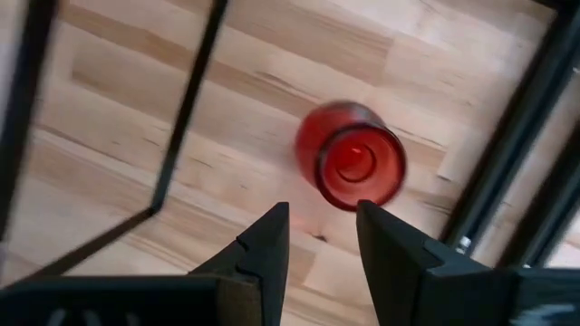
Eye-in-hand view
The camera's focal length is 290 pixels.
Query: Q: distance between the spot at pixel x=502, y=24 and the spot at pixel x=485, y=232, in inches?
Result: about 6in
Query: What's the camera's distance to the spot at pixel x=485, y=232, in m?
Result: about 0.24m
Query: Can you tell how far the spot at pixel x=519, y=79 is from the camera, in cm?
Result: about 22cm
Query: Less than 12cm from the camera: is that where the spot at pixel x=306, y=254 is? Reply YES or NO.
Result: NO
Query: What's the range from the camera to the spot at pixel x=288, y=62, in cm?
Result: about 23cm
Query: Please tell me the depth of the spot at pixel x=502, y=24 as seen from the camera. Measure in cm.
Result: about 22cm
